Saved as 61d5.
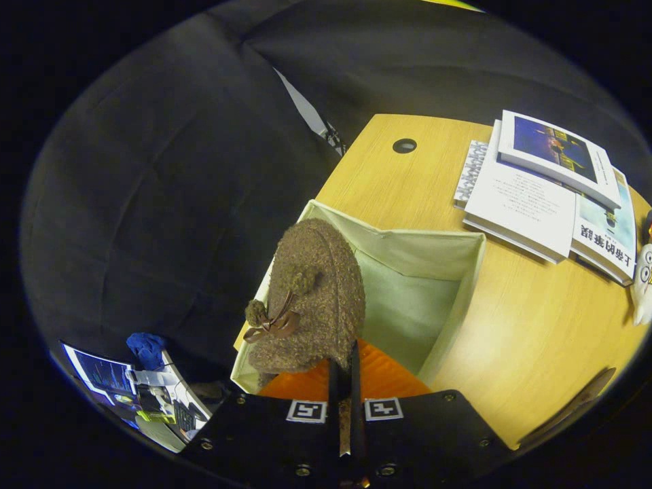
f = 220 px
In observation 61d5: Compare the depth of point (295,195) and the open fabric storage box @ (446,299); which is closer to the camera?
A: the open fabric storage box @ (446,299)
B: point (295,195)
A
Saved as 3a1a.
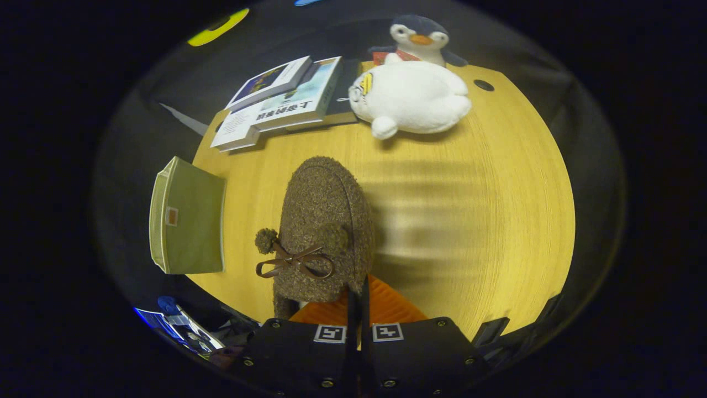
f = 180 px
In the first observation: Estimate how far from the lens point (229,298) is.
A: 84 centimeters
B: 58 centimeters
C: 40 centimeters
A
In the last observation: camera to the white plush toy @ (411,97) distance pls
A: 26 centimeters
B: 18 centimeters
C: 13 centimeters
B
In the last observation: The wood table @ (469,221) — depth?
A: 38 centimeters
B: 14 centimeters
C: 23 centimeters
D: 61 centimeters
C
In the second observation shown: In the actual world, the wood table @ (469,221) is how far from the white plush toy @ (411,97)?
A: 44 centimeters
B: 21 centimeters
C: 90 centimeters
B
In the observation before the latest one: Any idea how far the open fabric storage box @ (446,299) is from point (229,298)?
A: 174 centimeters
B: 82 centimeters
B
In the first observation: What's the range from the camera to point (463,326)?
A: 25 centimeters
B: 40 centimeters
A
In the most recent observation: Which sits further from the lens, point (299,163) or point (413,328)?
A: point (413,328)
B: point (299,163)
B
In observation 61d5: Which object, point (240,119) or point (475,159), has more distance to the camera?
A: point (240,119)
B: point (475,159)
A
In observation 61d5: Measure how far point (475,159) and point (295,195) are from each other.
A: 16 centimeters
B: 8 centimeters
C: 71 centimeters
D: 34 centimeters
C
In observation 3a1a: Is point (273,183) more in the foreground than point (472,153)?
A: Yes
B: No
B
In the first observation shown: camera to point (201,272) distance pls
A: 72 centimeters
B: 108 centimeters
A
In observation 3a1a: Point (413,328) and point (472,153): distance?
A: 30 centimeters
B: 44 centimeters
A
